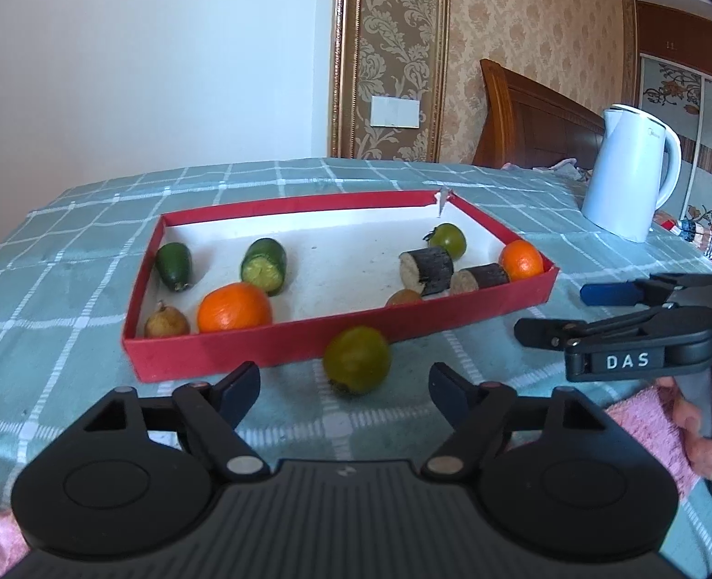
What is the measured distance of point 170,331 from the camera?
170mm

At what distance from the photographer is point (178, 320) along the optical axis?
0.178 meters

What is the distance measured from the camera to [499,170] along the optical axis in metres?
0.750

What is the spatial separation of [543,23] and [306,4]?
1187 millimetres

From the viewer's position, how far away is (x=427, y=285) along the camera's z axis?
0.241 meters

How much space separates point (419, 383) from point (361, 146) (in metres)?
0.844

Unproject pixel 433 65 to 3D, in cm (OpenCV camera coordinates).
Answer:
(24.5, -69.0, 87.6)

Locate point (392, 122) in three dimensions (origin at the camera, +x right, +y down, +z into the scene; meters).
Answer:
(0.109, -0.484, 0.907)

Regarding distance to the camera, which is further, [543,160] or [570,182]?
[543,160]

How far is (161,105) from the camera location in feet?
2.121

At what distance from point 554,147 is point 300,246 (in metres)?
1.507

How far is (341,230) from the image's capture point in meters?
0.345

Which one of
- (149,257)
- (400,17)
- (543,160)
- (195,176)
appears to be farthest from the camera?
(543,160)

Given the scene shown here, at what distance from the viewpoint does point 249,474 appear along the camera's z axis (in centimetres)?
5.7

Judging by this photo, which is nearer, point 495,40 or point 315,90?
point 315,90

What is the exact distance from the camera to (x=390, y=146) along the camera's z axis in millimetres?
946

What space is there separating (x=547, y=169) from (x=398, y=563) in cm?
155.6

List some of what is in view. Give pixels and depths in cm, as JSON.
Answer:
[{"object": "white kettle", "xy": [630, 173], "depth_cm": 41.9}, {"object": "green round fruit", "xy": [451, 238], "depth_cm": 29.7}, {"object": "checked green tablecloth", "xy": [57, 314], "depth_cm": 19.8}, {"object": "red tray", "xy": [301, 342], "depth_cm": 18.1}]
